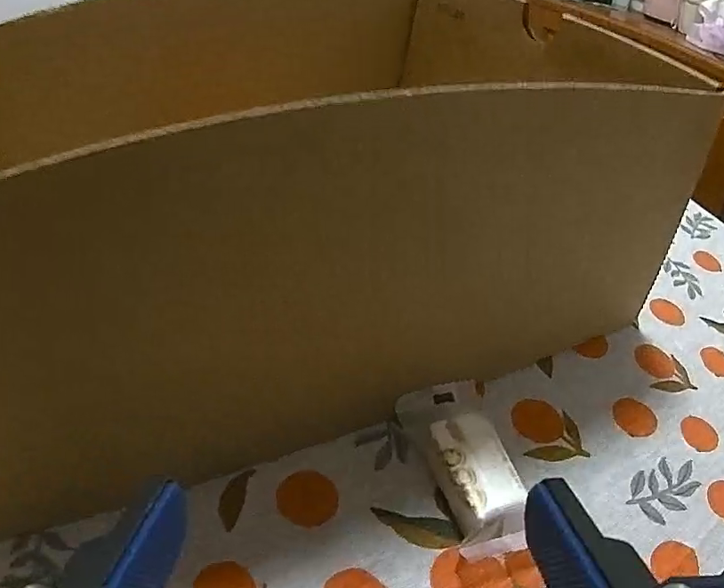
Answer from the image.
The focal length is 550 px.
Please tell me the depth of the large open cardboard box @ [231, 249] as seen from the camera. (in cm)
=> 11.5 centimeters.
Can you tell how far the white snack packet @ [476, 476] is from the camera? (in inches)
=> 6.3 inches.
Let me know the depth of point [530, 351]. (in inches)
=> 8.2 inches.
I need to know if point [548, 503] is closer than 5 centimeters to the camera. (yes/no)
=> No.
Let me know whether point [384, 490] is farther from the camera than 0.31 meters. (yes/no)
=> No.
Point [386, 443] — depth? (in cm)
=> 18.5 centimeters.
